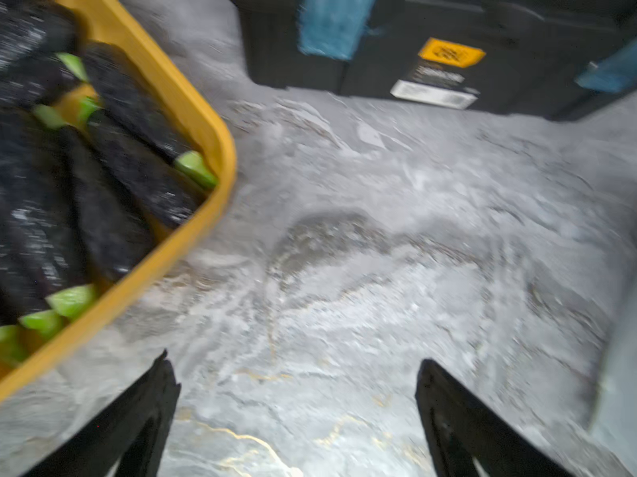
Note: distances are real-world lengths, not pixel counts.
Please determine how far apart the point at (531, 247) and the point at (71, 86) are.
~47.2 centimetres.

Give the depth of the point at (531, 247) relative to the camera.
~29.2 centimetres.

Depth estimate for the point at (312, 19), please.
~18.4 centimetres.

